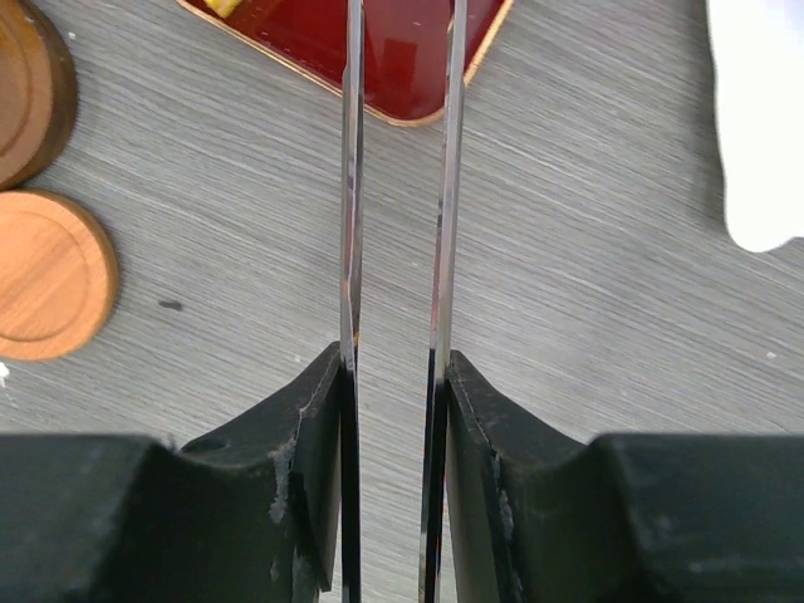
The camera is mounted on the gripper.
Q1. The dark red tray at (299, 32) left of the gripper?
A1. yes

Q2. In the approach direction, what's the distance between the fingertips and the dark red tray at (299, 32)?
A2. That'd be 192 millimetres.

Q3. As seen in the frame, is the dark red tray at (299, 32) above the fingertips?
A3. Yes.

